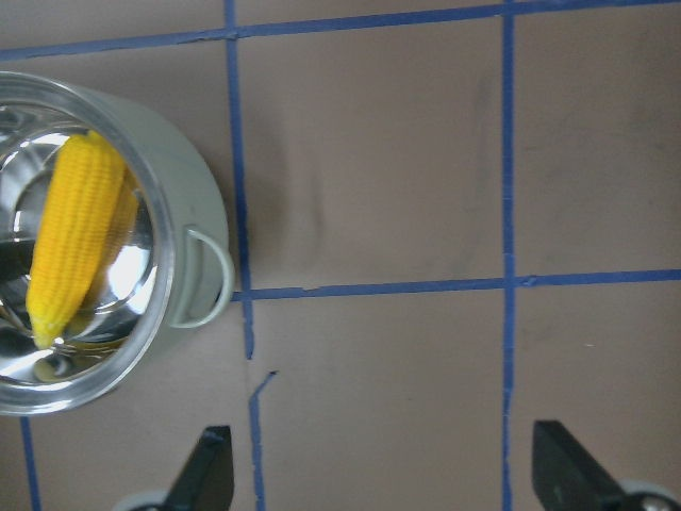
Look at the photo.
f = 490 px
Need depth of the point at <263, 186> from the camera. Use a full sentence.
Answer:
From the look of it, the point at <263, 186> is 45 centimeters from the camera.
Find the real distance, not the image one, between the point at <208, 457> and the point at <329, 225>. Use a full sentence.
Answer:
A string stretched from the point at <208, 457> to the point at <329, 225> would measure 34 centimeters.
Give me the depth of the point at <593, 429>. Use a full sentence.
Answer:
The range from the camera to the point at <593, 429> is 46 centimeters.
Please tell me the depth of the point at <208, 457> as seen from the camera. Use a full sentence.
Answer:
Relative to the camera, the point at <208, 457> sits at a depth of 13 centimeters.
